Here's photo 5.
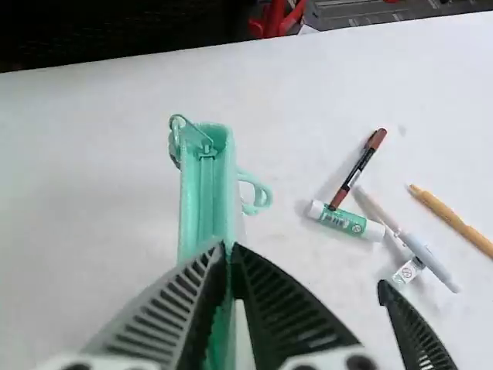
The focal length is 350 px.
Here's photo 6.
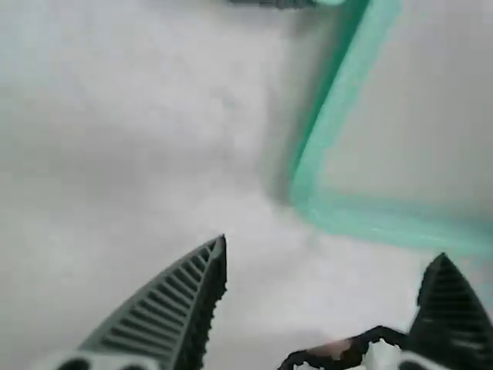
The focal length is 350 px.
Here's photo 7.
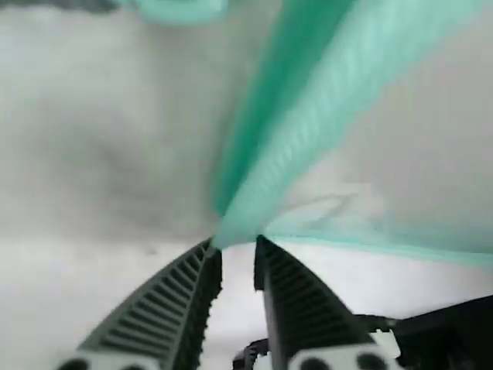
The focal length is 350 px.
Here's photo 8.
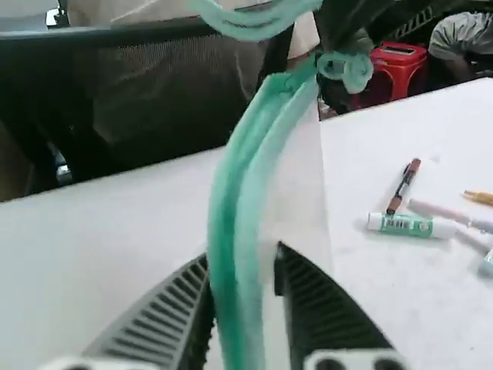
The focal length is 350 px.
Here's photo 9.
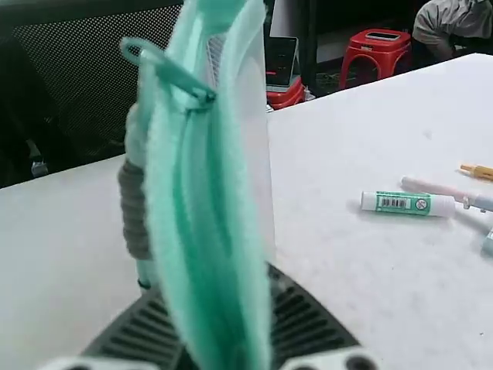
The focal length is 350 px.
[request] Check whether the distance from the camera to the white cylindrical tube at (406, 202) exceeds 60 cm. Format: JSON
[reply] {"estimate": false}
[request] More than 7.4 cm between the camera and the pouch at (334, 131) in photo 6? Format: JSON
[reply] {"estimate": true}
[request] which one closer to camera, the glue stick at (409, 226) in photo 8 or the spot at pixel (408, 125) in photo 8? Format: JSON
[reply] {"estimate": "glue stick at (409, 226) in photo 8"}
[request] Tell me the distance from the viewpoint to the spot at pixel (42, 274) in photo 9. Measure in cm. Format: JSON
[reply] {"estimate_cm": 32.3}
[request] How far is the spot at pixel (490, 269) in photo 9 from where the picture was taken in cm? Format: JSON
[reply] {"estimate_cm": 26.8}
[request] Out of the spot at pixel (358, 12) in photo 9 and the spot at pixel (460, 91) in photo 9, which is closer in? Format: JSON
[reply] {"estimate": "spot at pixel (460, 91) in photo 9"}
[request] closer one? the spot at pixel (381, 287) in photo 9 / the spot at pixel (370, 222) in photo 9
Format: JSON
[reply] {"estimate": "spot at pixel (381, 287) in photo 9"}
